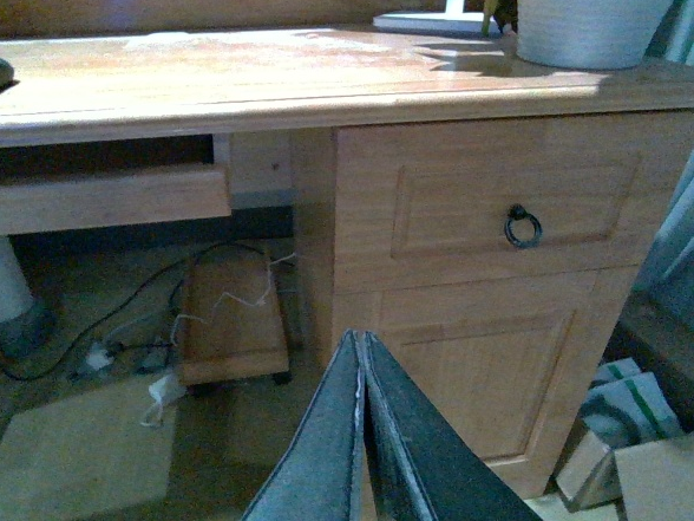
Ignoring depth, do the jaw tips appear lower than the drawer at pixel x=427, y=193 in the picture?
Yes
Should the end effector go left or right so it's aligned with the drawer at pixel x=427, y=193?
Right
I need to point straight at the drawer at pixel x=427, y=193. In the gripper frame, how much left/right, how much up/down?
Right by 0.105 m; down by 0.129 m
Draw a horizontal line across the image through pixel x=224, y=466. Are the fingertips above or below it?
Above
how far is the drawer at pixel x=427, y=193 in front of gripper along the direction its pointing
Around 0.370 m
